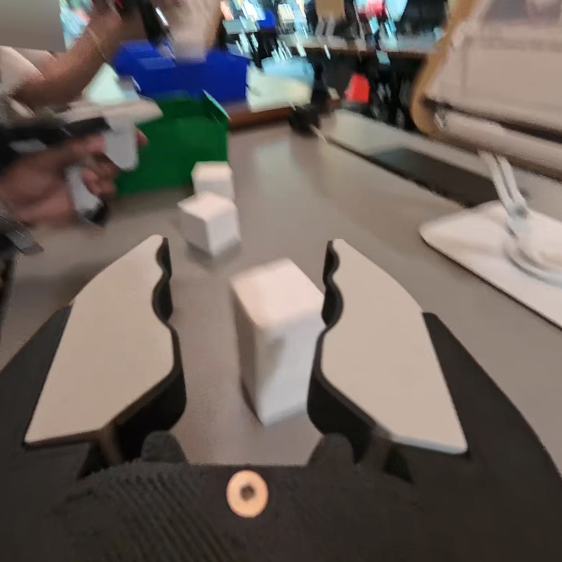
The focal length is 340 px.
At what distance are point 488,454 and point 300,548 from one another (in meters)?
0.039

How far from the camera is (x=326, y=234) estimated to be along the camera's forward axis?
0.444 m

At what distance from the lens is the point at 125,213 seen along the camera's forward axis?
0.489 m

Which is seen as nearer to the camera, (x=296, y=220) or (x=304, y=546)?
(x=304, y=546)

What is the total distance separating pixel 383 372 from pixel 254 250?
0.349 metres

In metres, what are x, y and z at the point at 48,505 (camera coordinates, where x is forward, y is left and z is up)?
(0.048, 0.034, -0.032)

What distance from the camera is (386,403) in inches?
2.86

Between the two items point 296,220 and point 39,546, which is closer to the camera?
point 39,546

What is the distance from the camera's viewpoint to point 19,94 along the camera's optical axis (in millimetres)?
712

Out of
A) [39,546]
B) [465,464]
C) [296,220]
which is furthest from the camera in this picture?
[296,220]

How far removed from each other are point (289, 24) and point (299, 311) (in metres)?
5.090

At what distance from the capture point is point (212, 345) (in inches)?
12.06

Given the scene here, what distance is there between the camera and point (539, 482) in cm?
6.3

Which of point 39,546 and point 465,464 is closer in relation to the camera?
point 39,546

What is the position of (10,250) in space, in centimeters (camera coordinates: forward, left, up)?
(35.6, 30.8, 3.5)

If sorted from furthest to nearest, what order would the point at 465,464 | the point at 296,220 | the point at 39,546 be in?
1. the point at 296,220
2. the point at 465,464
3. the point at 39,546

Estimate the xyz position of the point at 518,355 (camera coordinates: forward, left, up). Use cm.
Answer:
(30.4, -19.1, -5.8)

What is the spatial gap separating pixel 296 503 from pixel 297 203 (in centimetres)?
48.0

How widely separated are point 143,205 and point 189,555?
0.531m

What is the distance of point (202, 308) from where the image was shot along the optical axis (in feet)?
1.118

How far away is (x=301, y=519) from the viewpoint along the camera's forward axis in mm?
51

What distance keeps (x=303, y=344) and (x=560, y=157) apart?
233 mm

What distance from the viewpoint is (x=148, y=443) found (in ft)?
0.197
